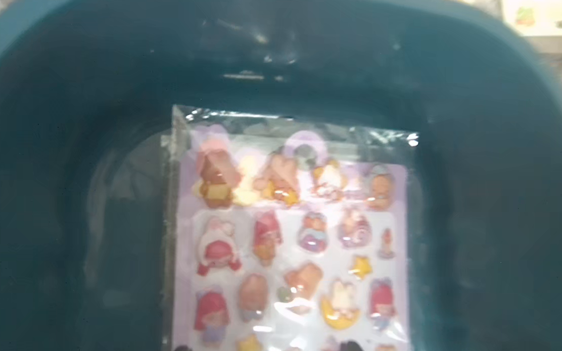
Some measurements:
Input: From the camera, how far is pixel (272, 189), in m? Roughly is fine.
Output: 0.11 m
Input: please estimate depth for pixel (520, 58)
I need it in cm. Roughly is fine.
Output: 10 cm
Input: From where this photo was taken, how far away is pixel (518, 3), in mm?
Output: 186 mm
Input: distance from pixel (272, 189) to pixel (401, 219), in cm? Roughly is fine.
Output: 5 cm
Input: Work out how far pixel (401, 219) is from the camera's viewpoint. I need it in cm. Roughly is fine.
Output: 13 cm
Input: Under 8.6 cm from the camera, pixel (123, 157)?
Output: no
